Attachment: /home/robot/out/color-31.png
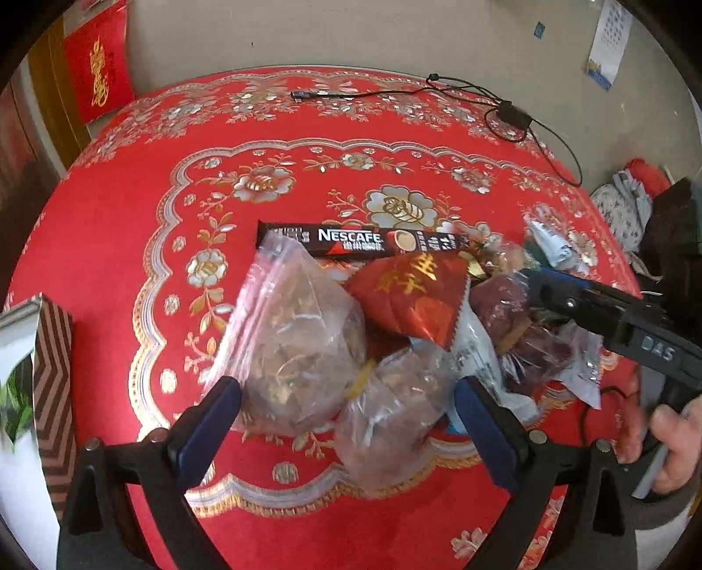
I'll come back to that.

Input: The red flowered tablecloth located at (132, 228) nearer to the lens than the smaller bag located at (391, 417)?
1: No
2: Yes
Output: 1
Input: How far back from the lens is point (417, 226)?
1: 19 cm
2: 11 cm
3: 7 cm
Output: 1
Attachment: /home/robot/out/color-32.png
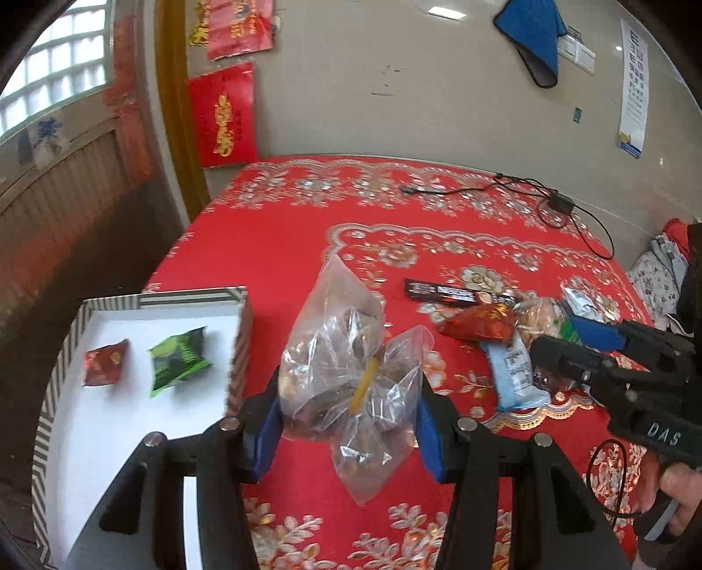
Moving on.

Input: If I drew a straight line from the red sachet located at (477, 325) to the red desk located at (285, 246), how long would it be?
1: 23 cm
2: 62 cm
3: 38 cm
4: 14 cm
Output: 1
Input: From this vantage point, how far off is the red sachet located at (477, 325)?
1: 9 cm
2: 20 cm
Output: 2
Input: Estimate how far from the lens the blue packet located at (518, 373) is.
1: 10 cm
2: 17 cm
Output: 2
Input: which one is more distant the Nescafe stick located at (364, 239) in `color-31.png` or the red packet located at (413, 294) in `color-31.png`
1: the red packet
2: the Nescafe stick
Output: 2
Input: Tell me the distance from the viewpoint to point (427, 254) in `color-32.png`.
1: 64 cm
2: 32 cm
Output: 2
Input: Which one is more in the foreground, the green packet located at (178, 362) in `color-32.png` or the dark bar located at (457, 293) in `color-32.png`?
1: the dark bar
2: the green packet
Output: 2
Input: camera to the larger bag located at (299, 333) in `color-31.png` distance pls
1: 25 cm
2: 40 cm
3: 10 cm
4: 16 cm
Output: 3
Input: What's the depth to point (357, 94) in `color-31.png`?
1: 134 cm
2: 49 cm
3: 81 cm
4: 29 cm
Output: 4
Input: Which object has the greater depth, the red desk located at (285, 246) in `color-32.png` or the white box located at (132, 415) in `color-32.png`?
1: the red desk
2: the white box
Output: 1
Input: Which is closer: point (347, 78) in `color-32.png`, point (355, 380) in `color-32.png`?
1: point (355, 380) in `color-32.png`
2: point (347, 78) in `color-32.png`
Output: 1
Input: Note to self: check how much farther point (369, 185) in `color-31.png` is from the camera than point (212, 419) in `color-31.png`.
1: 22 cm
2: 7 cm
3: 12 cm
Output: 3
